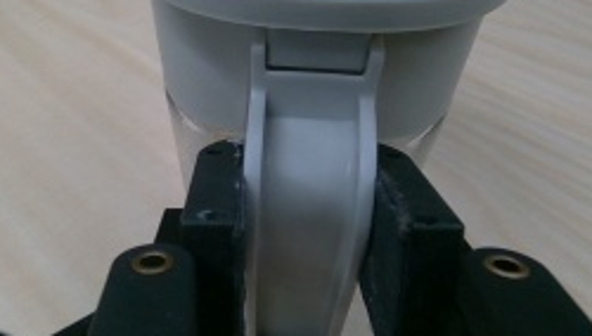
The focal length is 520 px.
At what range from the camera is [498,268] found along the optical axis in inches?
2.89

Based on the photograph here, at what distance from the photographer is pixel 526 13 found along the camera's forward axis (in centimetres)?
25.4

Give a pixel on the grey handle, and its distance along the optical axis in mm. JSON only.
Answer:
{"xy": [306, 211], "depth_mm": 88}

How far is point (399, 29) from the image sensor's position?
0.08 m

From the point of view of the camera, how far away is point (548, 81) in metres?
0.23

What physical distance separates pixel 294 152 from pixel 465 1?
34 millimetres

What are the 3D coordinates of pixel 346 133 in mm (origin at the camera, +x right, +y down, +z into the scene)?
(8, -6, 88)

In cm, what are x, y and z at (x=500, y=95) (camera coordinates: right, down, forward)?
(8.4, -3.0, 22.0)

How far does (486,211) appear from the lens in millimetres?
187

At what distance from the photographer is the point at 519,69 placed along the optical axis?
0.756 ft

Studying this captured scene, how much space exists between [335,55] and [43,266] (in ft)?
0.43

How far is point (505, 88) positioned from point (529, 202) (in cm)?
5.6

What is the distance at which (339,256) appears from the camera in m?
0.09

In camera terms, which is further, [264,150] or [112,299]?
[264,150]

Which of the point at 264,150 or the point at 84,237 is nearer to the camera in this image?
the point at 264,150

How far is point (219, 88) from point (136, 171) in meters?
0.10

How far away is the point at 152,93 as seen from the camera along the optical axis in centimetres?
20.9

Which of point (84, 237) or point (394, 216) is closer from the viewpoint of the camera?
point (394, 216)
